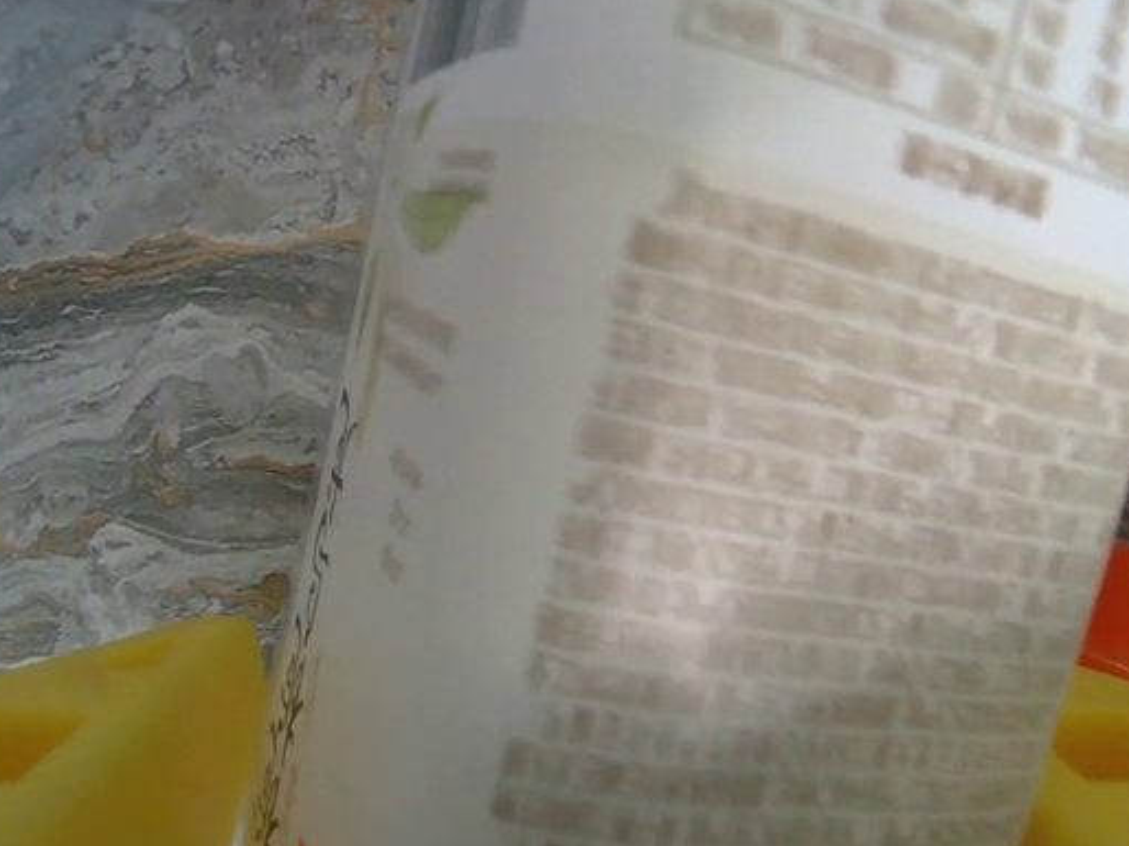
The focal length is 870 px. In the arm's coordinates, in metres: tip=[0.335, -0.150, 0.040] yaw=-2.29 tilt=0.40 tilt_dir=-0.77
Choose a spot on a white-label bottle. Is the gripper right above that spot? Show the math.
White-label bottle: at (772, 385)
Spot straight below the gripper: (548, 590)
Gap right in the picture ≈ 0.012 m
Gap up in the picture ≈ 0.033 m
Picture right, in the arm's axes = (cos(yaw), sin(yaw)) = (cos(-2.29), sin(-2.29)) = (-0.659, -0.752)
Picture up, in the arm's axes = (-sin(yaw), cos(yaw)) = (0.752, -0.659)
Move = gap right × picture right + gap up × picture up = 0.012 × (-0.659, -0.752) + 0.033 × (0.752, -0.659) = (0.017, -0.031) m
Goal = tip + move = (0.335, -0.150) + (0.017, -0.031) = (0.352, -0.181) m
Length of the move = √(0.017² + (-0.031)²) = 0.035 m
Lined up (within 0.02 m)? 0.035 ≥ 0.02, so no
